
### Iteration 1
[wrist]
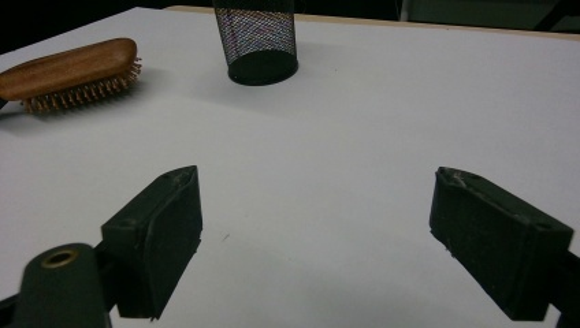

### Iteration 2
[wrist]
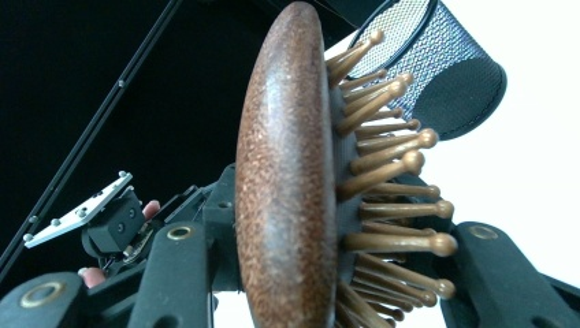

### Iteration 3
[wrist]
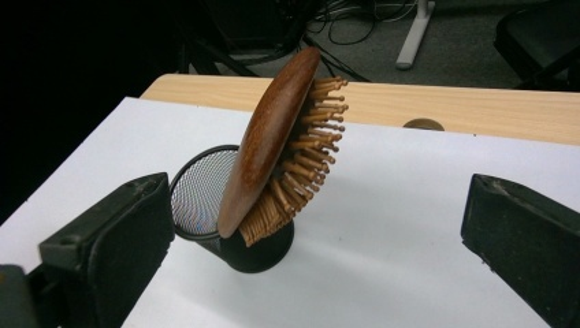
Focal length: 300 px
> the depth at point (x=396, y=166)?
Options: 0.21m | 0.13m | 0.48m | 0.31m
0.31m
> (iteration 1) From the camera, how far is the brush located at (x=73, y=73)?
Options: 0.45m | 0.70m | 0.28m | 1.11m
0.28m
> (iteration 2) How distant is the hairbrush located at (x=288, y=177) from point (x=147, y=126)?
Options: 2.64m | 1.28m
1.28m
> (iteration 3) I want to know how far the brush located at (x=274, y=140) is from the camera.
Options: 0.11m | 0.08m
0.11m
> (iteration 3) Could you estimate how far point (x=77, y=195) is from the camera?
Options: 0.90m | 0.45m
0.45m
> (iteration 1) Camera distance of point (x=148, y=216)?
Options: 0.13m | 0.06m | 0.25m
0.06m
